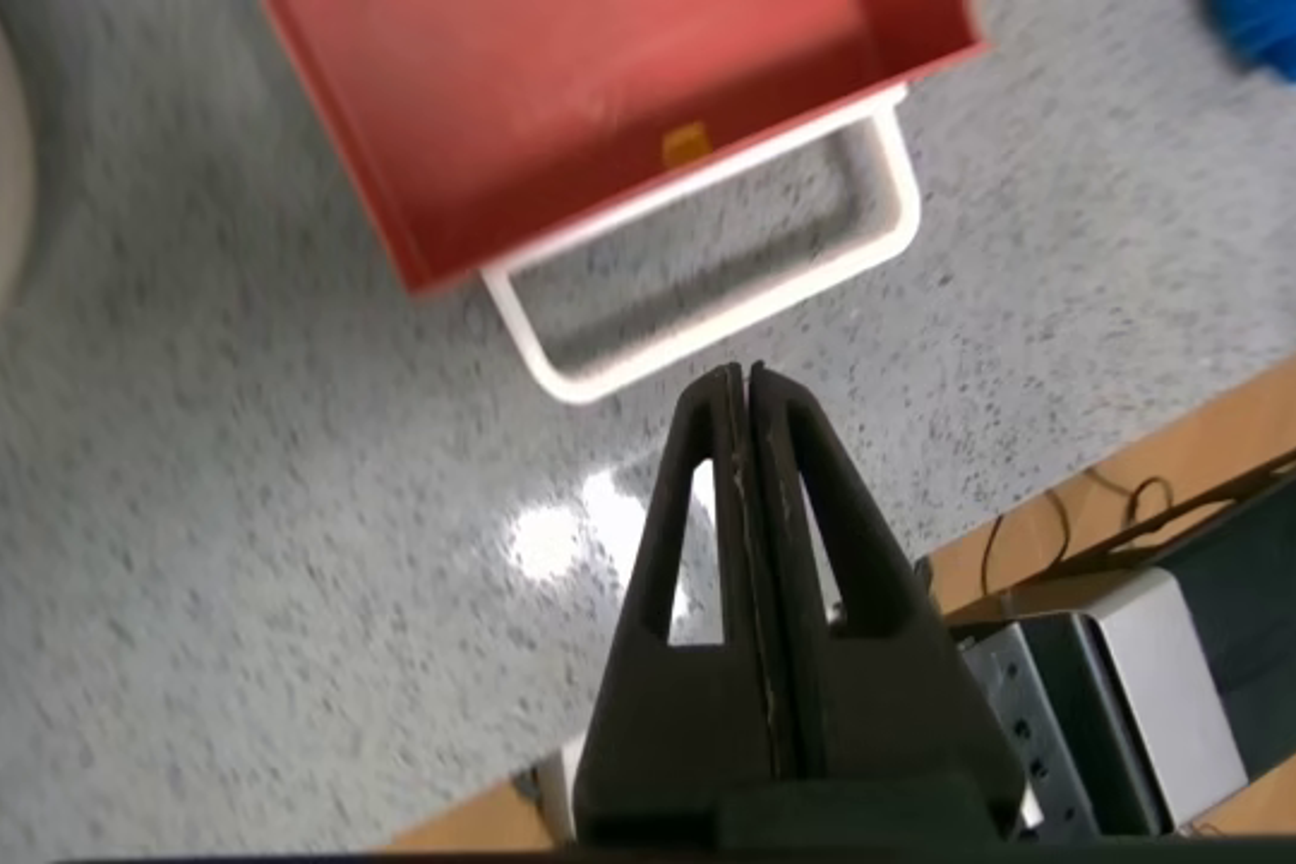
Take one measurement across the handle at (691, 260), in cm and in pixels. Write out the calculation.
Physical span ≈ 14.8 cm
Edge pixels: (516, 344), (909, 158)
Span in pixels = √((909 - 516)² + (344 - 158)²) = 435 px
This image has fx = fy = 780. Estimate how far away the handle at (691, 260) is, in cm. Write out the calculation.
Depth = focal length · physical span / span in pixels = 780 · 14.8 / 435 = 26.5 cm
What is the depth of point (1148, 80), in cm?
32.6
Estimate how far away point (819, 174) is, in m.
0.30
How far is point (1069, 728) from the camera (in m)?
0.42
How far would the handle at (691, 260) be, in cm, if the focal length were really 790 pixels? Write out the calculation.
Depth = focal length · physical span / span in pixels = 790 · 14.8 / 435 = 26.9 cm
